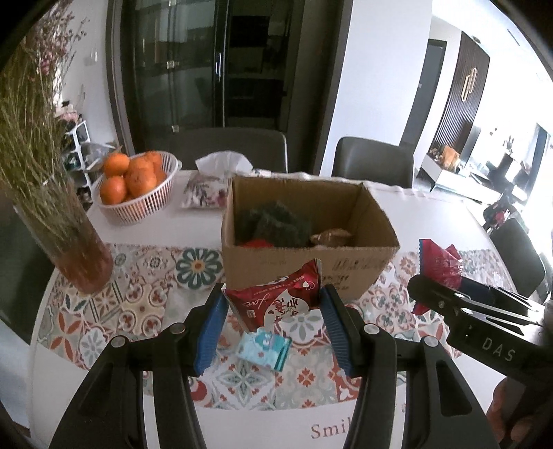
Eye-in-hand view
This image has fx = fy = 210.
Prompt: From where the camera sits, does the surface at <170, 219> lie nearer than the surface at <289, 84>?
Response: yes

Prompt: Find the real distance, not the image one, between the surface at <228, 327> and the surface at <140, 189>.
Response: Best guess: 33.7 centimeters.

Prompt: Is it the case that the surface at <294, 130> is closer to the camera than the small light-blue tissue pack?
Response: no

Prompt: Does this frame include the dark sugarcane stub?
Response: no

